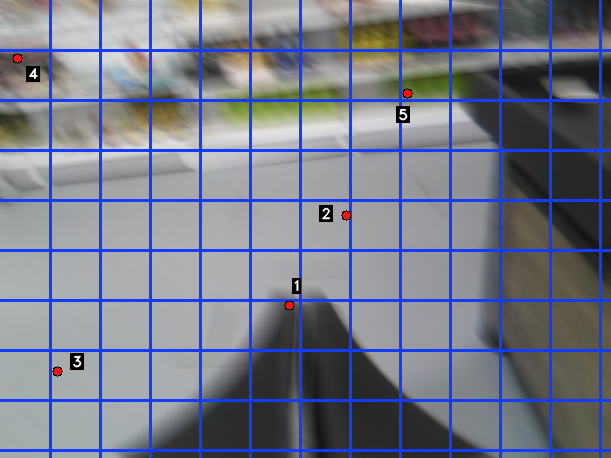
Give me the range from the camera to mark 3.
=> 1.45 metres
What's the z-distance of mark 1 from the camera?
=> 0.11 metres
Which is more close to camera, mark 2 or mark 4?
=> mark 2
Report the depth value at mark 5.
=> 2.91 metres
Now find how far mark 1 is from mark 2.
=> 1.99 metres
